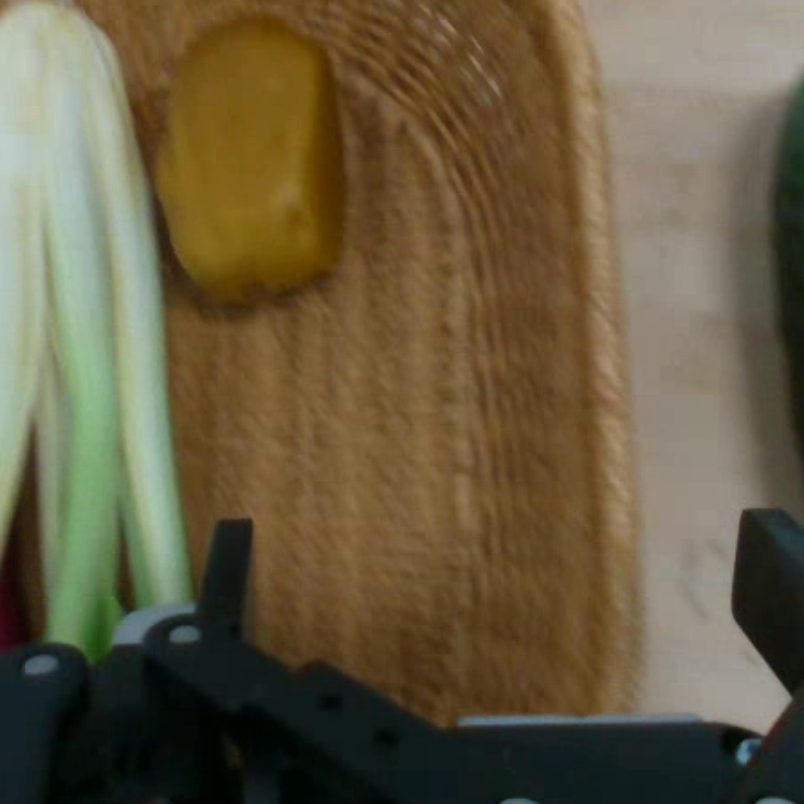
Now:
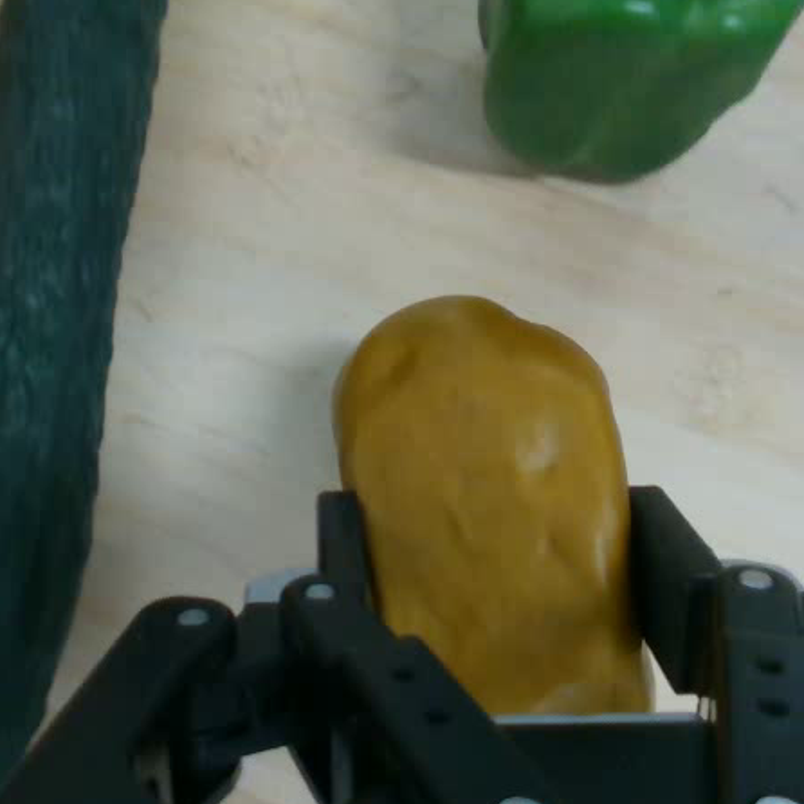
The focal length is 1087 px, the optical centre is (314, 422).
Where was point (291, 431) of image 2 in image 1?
out of view
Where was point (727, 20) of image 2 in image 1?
out of view
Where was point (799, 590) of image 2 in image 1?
out of view
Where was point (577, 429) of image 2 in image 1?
out of view
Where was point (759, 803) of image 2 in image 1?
on the gripper
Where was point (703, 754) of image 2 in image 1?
on the gripper
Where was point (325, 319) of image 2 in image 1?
out of view
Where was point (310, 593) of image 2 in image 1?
on the gripper
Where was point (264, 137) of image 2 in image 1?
out of view
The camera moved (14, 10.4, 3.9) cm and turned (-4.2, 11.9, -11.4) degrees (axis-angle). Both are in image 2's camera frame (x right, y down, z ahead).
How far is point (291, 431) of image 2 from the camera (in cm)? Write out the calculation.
Same point in image 1: out of view, so can't triangulate
Depth ≈ 27.0 cm
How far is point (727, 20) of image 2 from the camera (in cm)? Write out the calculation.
Same point in image 1: out of view, so can't triangulate
Depth ≈ 20.1 cm
